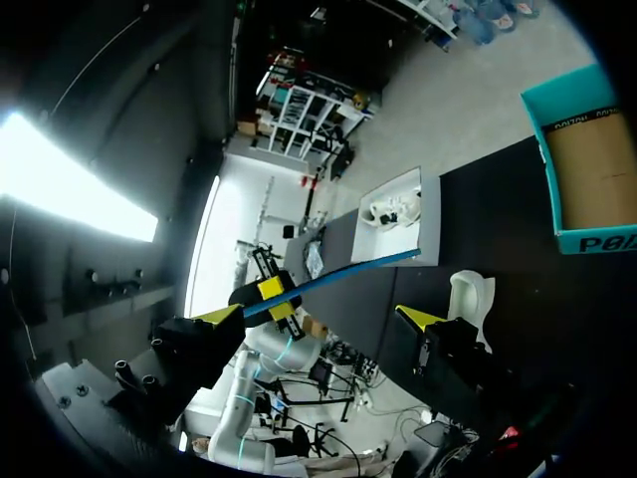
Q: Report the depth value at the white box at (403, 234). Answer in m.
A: 0.734 m
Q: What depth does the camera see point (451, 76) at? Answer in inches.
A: 54.5 in
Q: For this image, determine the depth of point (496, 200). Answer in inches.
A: 15.3 in
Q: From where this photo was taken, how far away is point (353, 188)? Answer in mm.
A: 3290 mm
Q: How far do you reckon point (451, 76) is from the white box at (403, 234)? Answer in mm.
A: 2049 mm
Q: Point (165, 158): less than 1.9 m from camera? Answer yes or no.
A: No
